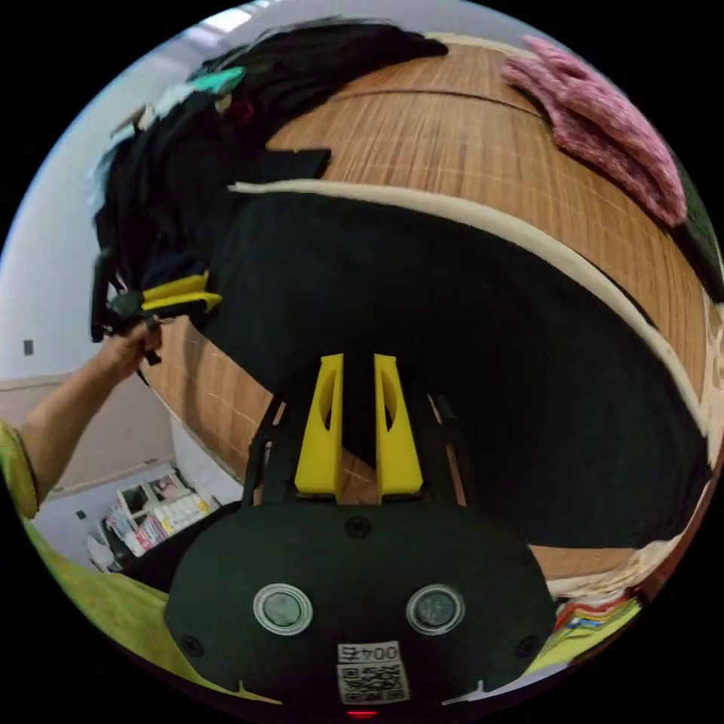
Now determine: pixel (376, 210) or pixel (532, 327), which is farther from the camera?
pixel (376, 210)
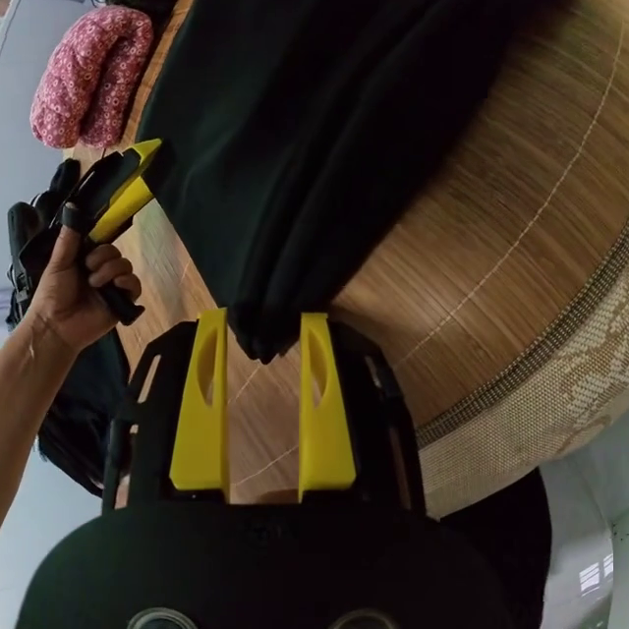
Now determine: pixel (456, 243) or pixel (324, 441), which is farther from the camera?
pixel (456, 243)
